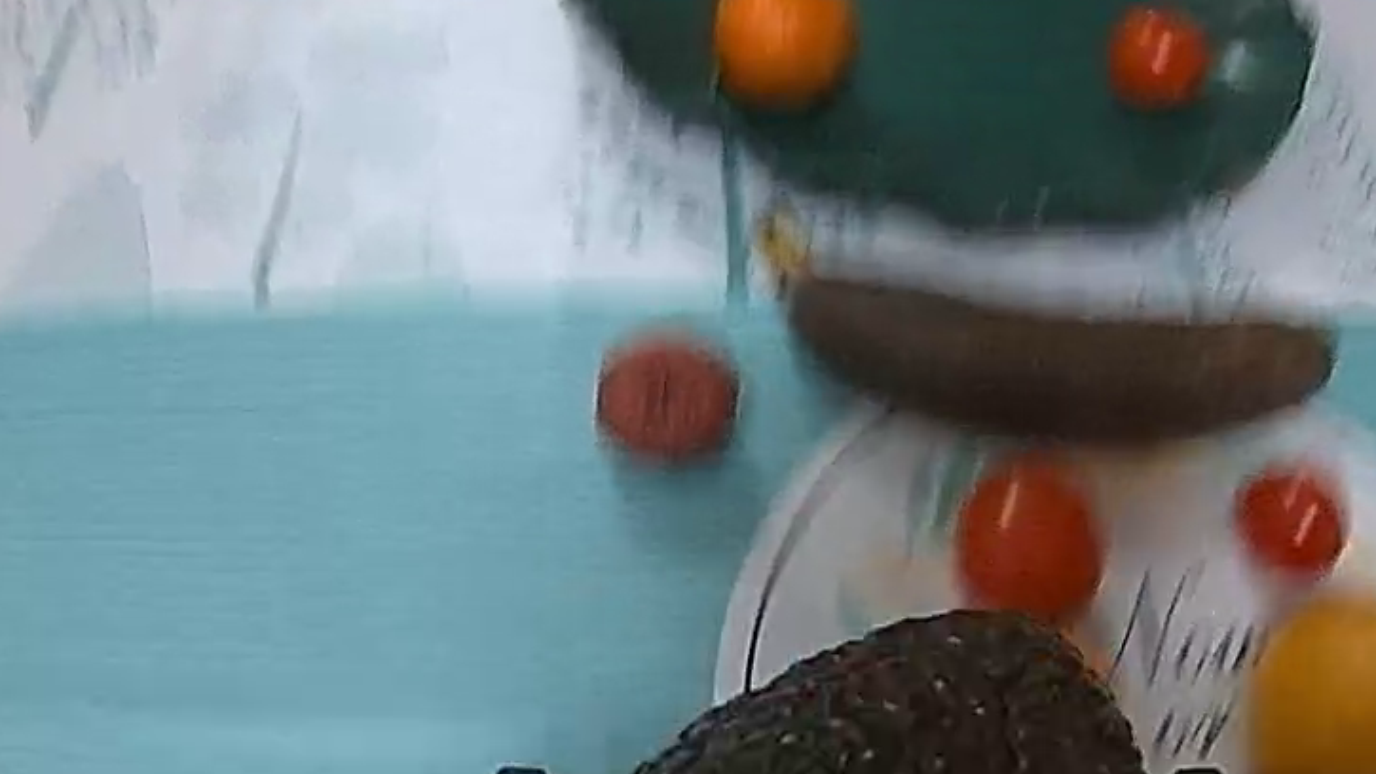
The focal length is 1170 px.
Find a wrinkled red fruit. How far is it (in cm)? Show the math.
Pixel: (665, 401)
Endpoints: (597, 395), (739, 407)
Size in the image = √((739 - 597)² + (407 - 395)²) = 143 px
Physical size ≈ 3.1 cm
Depth = focal length × physical size / size in the image = 1170 × 3.1 / 143 = 25.4 cm
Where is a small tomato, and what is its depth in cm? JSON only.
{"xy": [1158, 54], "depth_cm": 31.9}
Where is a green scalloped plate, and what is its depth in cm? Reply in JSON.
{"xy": [965, 145], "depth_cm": 31.8}
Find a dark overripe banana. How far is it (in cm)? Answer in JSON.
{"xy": [1059, 372], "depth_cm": 25.8}
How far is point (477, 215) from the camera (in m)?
0.293
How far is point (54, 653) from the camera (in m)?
0.226
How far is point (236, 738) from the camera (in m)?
0.226
